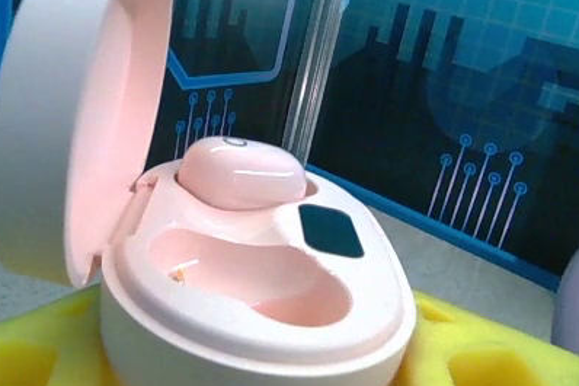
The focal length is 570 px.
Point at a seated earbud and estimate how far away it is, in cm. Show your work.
Position in the image: (233, 174)
Endpoints: (178, 174), (304, 174)
Size in the image = 304 - 178 = 126 px
Physical size ≈ 2.0 cm
Depth = focal length × physical size / size in the image = 570 × 2.0 / 126 = 9.0 cm
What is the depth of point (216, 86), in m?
0.820
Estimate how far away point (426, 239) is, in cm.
78.8
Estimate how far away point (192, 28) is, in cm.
74.6
